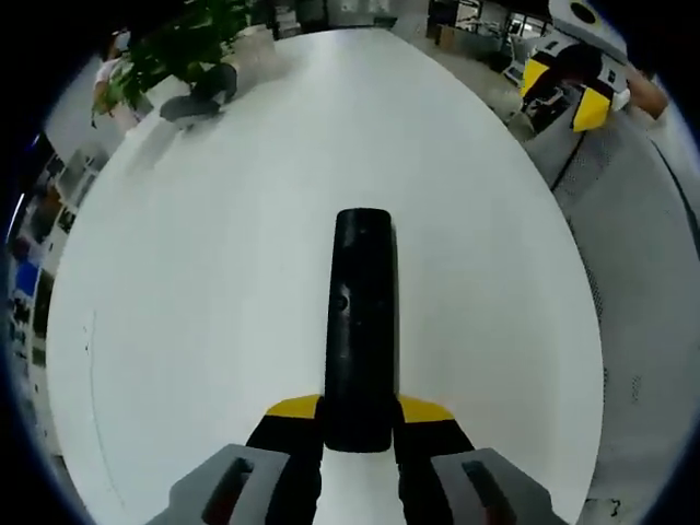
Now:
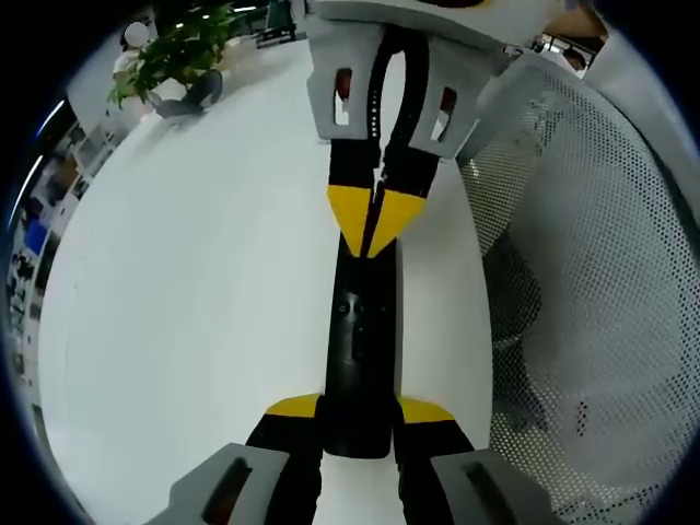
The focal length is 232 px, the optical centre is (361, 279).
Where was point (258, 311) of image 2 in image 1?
[452, 365]
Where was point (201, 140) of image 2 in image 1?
[238, 145]
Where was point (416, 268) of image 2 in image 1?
[554, 293]
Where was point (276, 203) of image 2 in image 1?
[420, 235]
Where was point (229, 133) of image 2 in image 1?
[282, 137]
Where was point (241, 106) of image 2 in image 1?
[275, 105]
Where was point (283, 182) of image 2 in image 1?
[413, 206]
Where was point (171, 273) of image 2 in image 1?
[285, 341]
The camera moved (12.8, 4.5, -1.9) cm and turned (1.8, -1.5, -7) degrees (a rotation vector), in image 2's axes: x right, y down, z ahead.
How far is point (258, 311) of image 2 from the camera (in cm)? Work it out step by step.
Match in image 1: (452, 365)
Lens distortion: too large to triangulate
Depth ≈ 15.1 cm
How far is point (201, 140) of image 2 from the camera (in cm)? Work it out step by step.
Match in image 1: (238, 145)
Lens distortion: too large to triangulate
Depth ≈ 25.2 cm
